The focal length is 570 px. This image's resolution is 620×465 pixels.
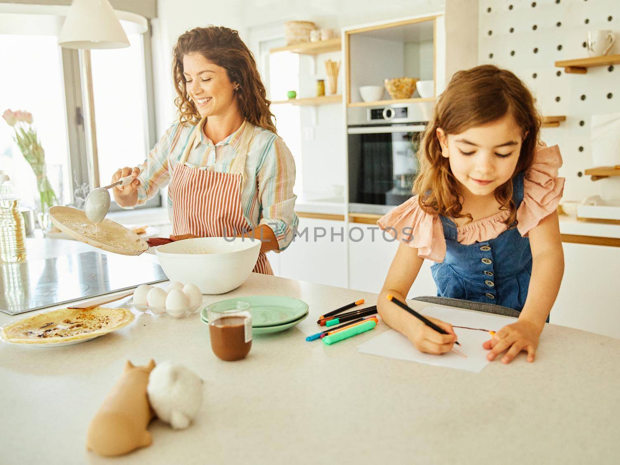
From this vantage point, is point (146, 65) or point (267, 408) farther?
point (146, 65)

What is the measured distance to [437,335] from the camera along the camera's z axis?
1014 mm

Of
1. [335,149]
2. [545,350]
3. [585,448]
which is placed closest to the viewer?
[585,448]

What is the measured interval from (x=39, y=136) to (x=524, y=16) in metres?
2.96

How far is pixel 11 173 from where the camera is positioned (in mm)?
3501

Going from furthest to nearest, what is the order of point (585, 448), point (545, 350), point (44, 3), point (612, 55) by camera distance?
point (44, 3) > point (612, 55) > point (545, 350) > point (585, 448)

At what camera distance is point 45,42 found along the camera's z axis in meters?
3.61

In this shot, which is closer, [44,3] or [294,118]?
[44,3]

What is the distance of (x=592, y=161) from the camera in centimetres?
275

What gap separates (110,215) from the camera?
3923mm

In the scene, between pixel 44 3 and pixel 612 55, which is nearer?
pixel 612 55

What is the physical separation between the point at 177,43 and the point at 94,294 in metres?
0.88

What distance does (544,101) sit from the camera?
9.86 ft

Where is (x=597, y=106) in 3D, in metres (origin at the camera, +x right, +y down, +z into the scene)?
(1.43, -0.63, 2.84)

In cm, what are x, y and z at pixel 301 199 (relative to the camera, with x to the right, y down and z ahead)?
(-5, -22, 389)

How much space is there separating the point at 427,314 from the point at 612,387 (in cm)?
43

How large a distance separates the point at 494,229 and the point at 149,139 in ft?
10.8

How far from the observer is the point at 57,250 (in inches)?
85.4

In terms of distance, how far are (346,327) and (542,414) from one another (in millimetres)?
438

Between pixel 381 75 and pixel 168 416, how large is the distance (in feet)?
9.62

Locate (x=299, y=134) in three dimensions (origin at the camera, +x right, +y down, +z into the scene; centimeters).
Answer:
(-8, -71, 414)

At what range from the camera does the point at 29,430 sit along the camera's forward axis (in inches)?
31.0

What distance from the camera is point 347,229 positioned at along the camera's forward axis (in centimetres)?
343
